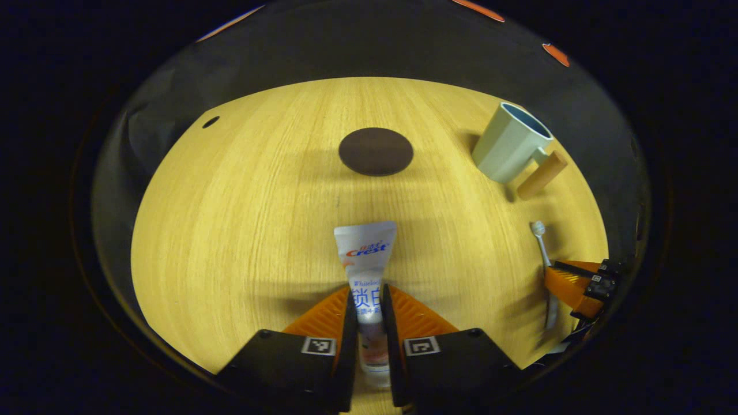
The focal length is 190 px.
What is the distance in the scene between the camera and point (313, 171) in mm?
193

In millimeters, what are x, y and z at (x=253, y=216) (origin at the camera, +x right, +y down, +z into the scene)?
(-121, 6, 167)

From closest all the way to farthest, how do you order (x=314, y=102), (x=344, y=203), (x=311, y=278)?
(x=311, y=278) < (x=344, y=203) < (x=314, y=102)

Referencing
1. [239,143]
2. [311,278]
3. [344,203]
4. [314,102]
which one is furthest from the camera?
[314,102]

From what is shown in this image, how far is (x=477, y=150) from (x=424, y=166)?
0.083m

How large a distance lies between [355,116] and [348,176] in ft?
0.417

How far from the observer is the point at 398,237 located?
164 millimetres

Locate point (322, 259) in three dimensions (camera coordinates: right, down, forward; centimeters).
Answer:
(-4.1, 4.7, 15.3)

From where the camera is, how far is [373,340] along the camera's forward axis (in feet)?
0.334

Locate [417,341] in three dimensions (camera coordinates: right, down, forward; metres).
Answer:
(0.023, 0.069, 0.063)

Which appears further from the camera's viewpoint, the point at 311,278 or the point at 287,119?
the point at 287,119

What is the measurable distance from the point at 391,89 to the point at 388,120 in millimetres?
133

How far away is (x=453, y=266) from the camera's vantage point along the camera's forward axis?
6.04 inches

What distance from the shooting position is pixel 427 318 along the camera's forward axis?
3.54 inches

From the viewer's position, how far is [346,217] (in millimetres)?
171

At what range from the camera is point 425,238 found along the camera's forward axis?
16.5 cm

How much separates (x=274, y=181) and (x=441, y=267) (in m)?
0.201

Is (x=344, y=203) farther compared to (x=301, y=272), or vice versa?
(x=344, y=203)

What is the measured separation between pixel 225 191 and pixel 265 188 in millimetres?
63

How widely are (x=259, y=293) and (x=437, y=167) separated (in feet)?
0.804

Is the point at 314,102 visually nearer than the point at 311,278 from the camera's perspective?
No

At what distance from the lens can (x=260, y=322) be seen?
0.120 meters

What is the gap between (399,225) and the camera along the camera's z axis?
169 mm
